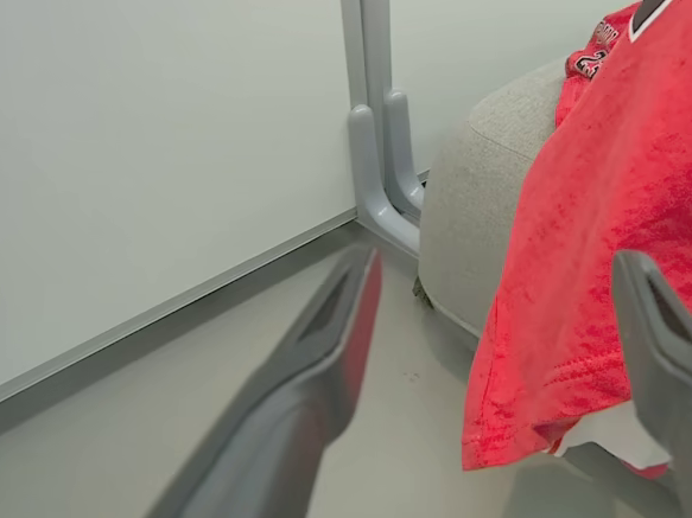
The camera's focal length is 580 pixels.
1. Need depth of the point at (19, 213) from the camera. Report lengths in inches. Leave out the unit.
24.3
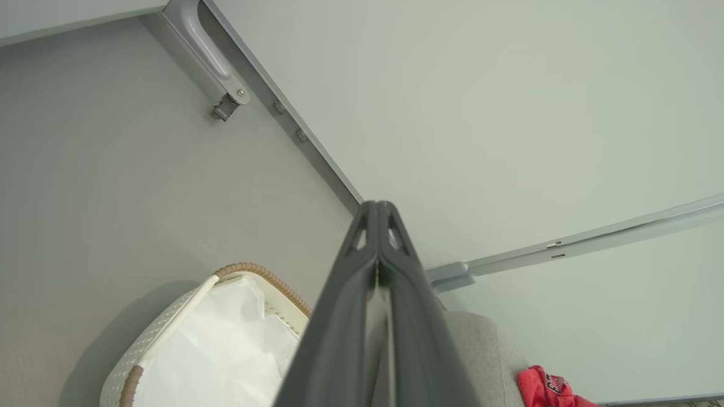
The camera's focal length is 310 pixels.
2. Need depth of the point at (642, 290) from the camera. Report lengths in inches. Leave out the unit.
33.3
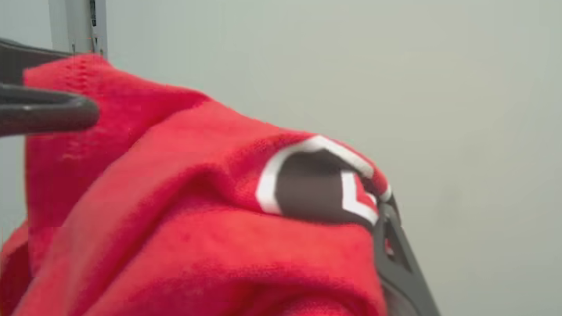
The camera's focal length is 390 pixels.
3. Need depth of the point at (412, 23) from the camera. Report lengths in inches. Leave out the unit.
21.3
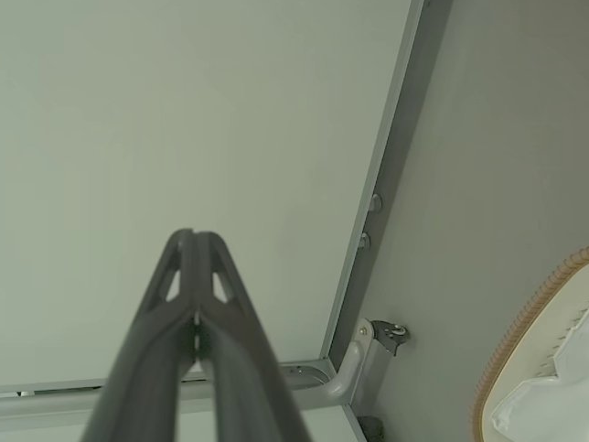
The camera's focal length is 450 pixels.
4. Need depth of the point at (567, 205) from the camera. Report lengths in inches. Leave out the unit.
23.6
